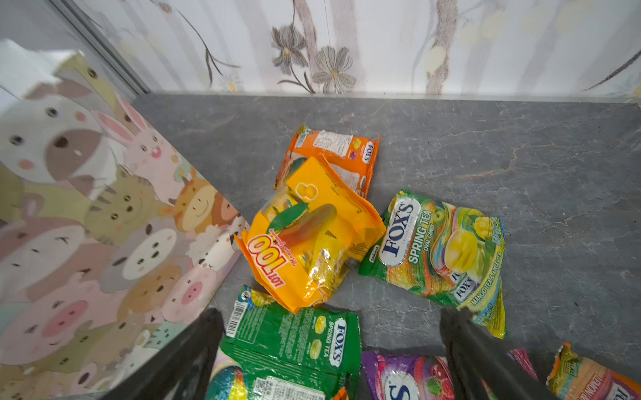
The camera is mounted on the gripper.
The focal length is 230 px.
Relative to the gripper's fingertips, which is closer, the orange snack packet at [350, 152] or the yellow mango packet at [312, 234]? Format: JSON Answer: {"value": "yellow mango packet"}
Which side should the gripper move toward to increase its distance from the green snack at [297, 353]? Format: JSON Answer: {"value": "right"}
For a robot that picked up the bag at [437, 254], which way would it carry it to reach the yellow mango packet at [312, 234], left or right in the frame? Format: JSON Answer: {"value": "left"}
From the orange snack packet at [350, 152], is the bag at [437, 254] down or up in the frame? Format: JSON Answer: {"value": "down"}
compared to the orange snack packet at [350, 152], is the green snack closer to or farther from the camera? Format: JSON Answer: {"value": "closer"}
